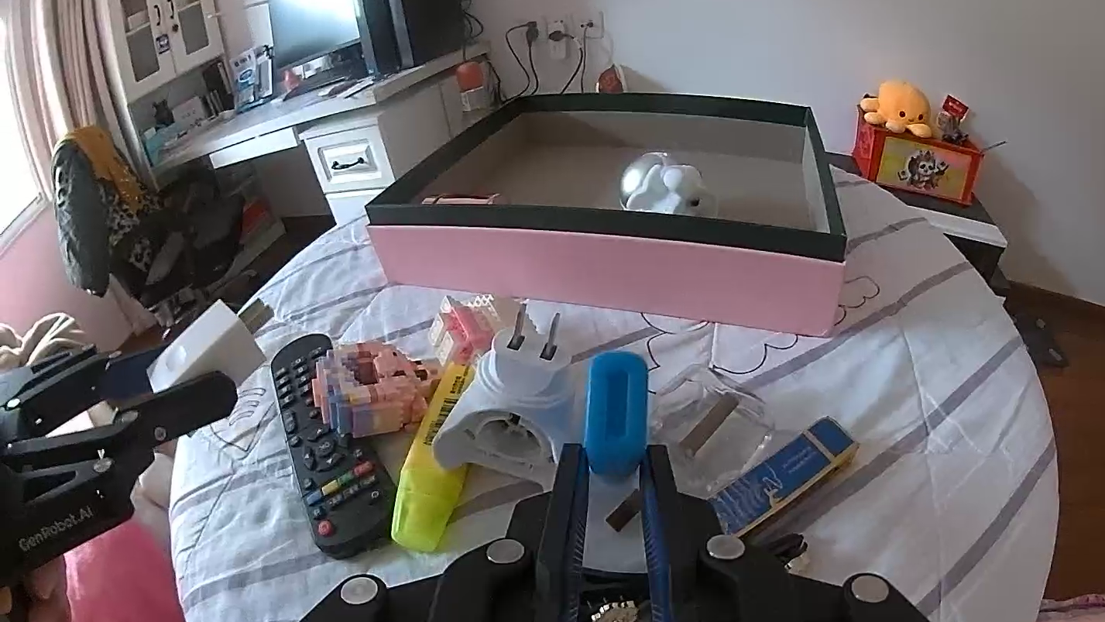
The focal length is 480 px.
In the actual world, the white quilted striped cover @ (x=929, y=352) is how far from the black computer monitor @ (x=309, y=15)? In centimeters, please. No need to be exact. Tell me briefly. About 181 centimetres.
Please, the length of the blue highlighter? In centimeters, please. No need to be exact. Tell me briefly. Roughly 3 centimetres.
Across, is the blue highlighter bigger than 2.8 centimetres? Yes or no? No
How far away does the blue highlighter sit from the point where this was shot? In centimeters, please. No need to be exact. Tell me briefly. Its depth is about 11 centimetres.
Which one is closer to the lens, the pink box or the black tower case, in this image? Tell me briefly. It looks like the pink box is nearer.
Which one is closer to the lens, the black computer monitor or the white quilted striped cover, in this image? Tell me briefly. That's the white quilted striped cover.
